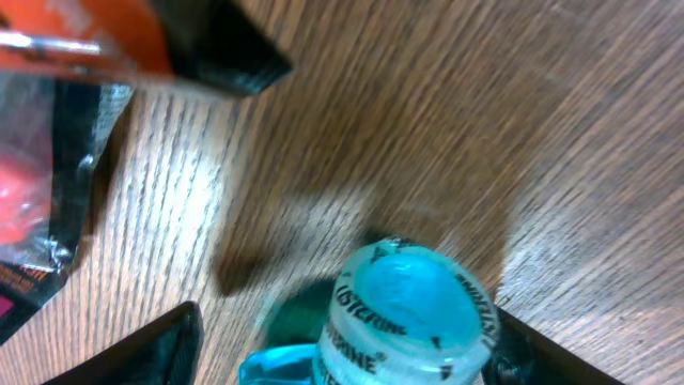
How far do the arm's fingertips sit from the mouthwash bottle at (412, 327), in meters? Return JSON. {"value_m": 0.038}
